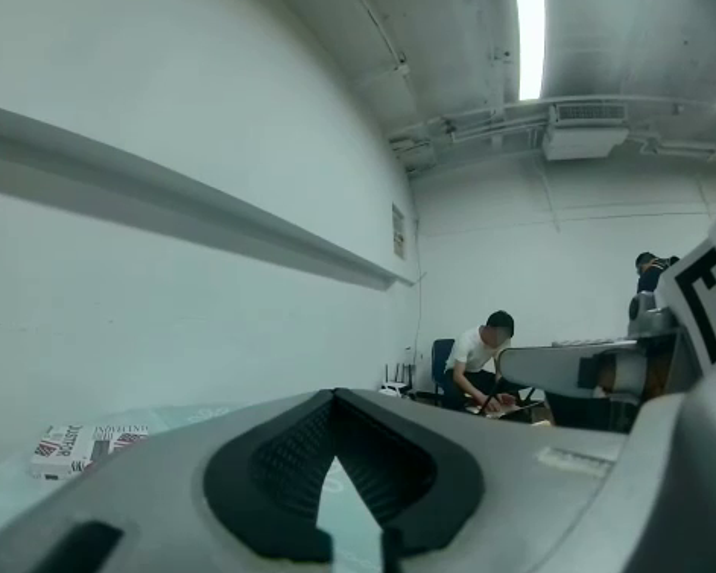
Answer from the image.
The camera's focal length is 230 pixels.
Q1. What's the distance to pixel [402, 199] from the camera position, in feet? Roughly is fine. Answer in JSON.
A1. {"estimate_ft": 9}

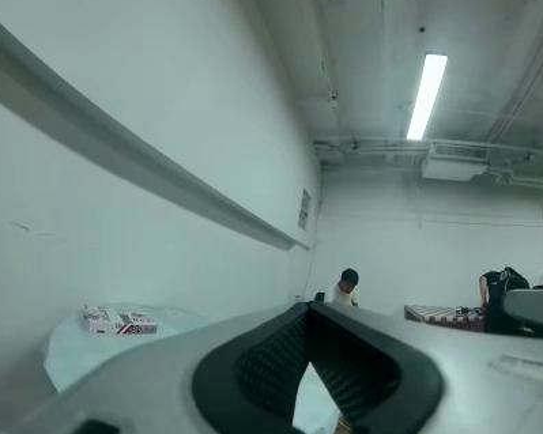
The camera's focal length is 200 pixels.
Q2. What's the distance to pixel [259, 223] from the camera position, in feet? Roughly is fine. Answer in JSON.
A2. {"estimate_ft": 7}

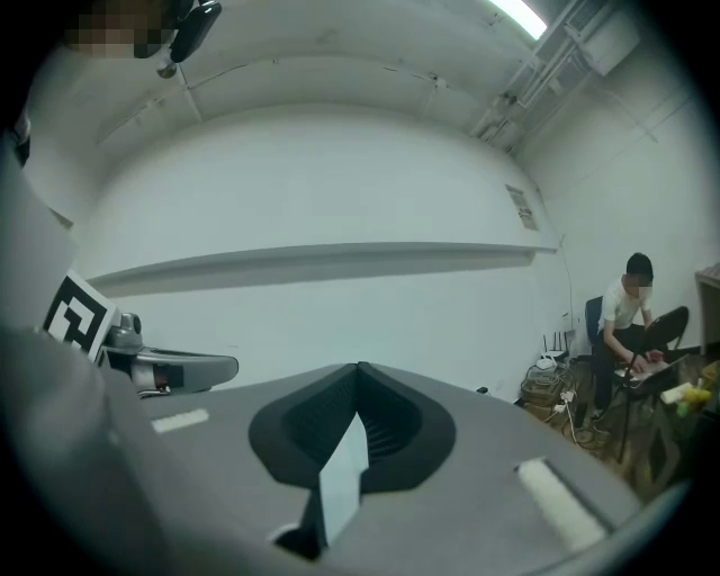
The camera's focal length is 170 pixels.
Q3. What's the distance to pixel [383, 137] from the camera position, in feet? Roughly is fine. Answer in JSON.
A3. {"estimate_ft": 4}

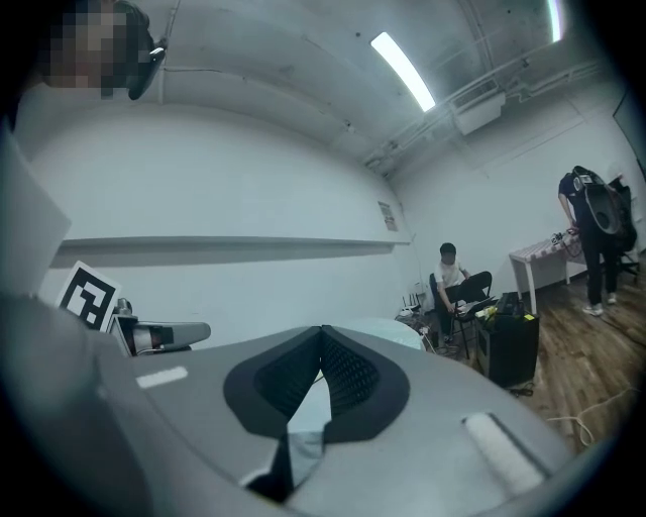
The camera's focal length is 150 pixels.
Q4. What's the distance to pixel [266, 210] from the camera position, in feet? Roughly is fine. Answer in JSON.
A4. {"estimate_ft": 4}

